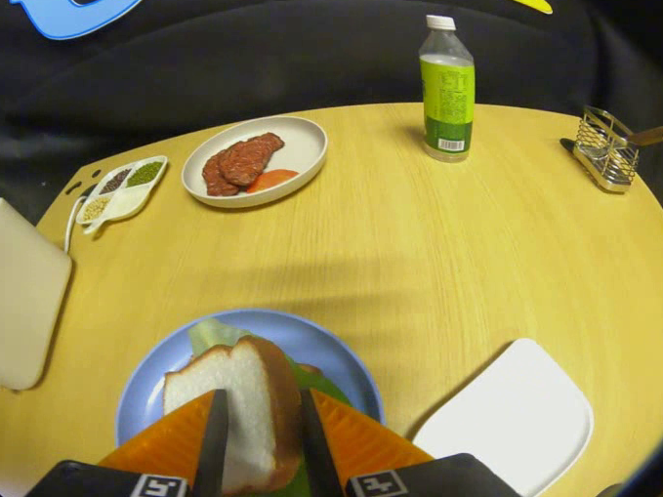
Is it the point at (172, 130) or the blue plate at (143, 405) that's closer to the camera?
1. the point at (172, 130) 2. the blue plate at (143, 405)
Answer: 2. the blue plate at (143, 405)
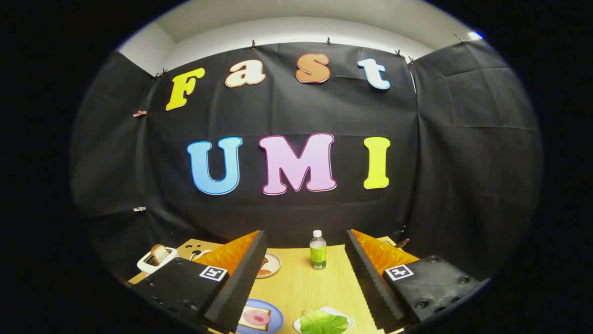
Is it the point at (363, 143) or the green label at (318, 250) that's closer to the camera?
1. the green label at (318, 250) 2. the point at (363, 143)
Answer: 1. the green label at (318, 250)
